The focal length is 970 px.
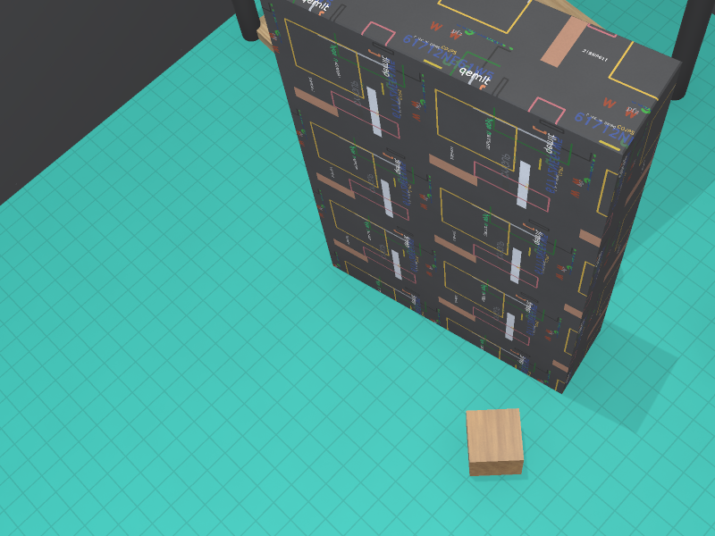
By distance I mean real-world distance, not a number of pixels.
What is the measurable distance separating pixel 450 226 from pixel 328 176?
93mm

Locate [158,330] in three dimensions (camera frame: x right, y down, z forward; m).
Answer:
(-0.151, 0.047, 0.739)

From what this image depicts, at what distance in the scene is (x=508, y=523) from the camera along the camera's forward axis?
64.8 centimetres

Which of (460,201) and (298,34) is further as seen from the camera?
(460,201)

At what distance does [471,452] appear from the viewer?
0.637m

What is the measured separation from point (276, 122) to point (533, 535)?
391 mm

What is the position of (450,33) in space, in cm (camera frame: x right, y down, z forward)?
(4.3, -10.9, 45.1)

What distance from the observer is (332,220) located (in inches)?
26.42

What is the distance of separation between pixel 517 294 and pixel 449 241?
2.09 inches

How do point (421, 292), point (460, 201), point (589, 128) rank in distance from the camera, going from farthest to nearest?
point (421, 292) → point (460, 201) → point (589, 128)

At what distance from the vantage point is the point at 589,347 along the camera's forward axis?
0.690 metres

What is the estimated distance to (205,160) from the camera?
2.644 feet

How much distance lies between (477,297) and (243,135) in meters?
0.283

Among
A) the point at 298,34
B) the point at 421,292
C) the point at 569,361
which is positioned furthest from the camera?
the point at 421,292

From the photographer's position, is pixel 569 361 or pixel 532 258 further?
pixel 569 361

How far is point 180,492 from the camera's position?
68.0 centimetres

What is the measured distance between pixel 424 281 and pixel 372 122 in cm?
17.1

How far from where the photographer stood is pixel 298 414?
697 mm

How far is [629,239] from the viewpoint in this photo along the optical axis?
0.733m

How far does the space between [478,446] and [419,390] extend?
0.074 meters

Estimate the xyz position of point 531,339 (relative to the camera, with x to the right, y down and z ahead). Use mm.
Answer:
(114, 47, 636)

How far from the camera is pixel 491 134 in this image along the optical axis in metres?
0.461

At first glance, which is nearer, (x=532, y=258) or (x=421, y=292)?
(x=532, y=258)
